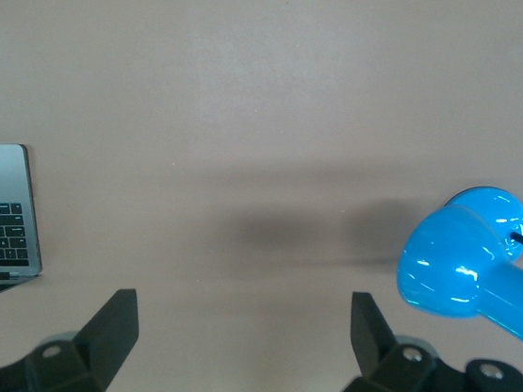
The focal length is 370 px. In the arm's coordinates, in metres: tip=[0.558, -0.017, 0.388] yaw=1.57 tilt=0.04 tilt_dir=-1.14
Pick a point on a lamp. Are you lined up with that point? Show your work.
Lamp: at (459, 271)
Spot straight below the gripper: (271, 172)
Offset right in the picture ≈ 0.171 m
Offset up in the picture ≈ -0.054 m
Picture right, in the arm's axes = (cos(yaw), sin(yaw)) = (cos(1.57), sin(1.57)) = (0.001, 1.000)
Picture up, in the arm's axes = (-sin(yaw), cos(yaw)) = (-1.000, 0.001)
Move = offset right * picture right + offset up * picture up = 0.171 * (0.001, 1.000) + (-0.054) * (-1.000, 0.001) = (0.054, 0.171) m
Target = tip + move = (0.558, -0.017) + (0.054, 0.171) = (0.612, 0.154) m
Distance to move = sqrt(0.054^2 + 0.171^2) = 0.179 m
Lined up (within 0.02 m)? 0.179 >= 0.02, so no
